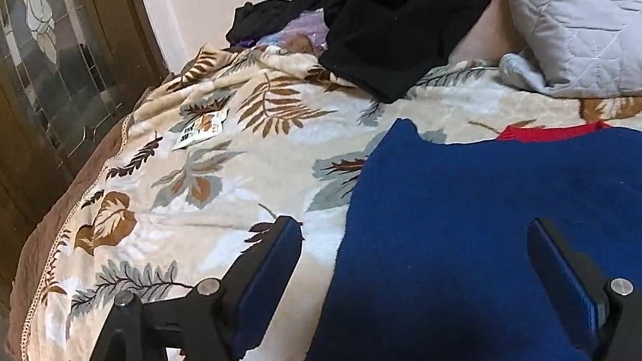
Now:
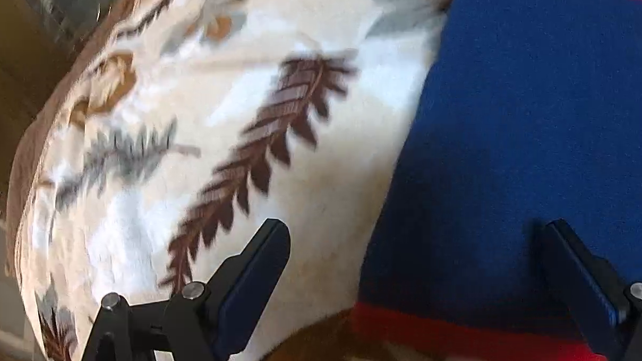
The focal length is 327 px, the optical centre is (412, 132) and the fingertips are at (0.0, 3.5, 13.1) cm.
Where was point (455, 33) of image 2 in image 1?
[363, 204]
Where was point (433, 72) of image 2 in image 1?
[348, 236]
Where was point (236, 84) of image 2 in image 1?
[219, 240]
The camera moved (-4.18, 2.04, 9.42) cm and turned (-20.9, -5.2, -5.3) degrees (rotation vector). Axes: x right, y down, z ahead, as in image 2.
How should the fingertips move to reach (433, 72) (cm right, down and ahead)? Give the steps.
Match in image 1: (348, 236)
Lens distortion: too large to triangulate
Depth by eye ≈ 16.3 cm
Right of the camera = (x − centre x) × depth / focal length = (433 − 412) × 16.3 / 327 = 1.0 cm
Down from the camera = (y − centre y) × depth / focal length = (72 − 132) × 16.3 / 327 = -3.0 cm
Offset = (right, down, depth) − fingertips = (1.0, -3.0, 16.3) − (0.0, 3.5, 13.1) = (1.0, -6.5, 3.2) cm
Between the fingers? no
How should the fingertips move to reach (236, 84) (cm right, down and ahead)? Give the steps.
Match in image 1: (219, 240)
Lens distortion: too large to triangulate
Depth by eye ≈ 21.5 cm
Right of the camera ≈ -13.0 cm
Down from the camera ≈ -3.6 cm
Offset = (right, down, depth) − fingertips = (-13.0, -3.6, 21.5) − (0.0, 3.5, 13.1) = (-13.0, -7.1, 8.4) cm
Between the fingers? no
